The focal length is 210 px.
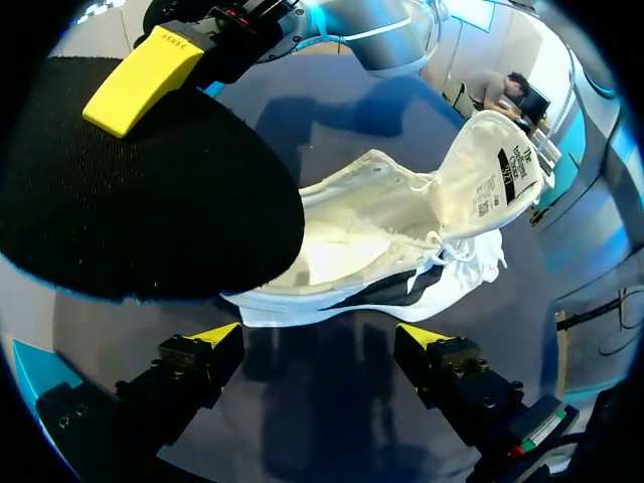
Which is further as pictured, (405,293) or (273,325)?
(273,325)

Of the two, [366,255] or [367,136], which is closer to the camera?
[366,255]

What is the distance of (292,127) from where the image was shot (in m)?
0.315

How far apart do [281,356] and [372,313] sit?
0.307 ft

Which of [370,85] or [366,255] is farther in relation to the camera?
[370,85]

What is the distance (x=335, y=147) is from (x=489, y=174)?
9.39 inches

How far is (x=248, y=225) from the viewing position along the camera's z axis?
6.3 centimetres

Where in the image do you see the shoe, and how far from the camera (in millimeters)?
(403, 243), 99 millimeters

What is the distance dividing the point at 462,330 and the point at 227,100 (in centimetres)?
60.7

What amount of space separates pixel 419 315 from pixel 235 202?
0.181 metres

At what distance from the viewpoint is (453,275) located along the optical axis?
0.498 ft

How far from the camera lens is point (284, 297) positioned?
4.58 inches

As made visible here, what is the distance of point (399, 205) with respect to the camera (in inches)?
5.96

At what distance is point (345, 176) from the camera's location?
0.420ft

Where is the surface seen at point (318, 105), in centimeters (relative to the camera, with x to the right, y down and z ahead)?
(-0.3, -28.0, 35.4)

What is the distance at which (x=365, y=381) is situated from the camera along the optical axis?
6.34 inches

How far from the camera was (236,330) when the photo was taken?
0.096 metres

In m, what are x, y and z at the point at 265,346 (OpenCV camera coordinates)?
(-0.050, 0.091, 0.174)
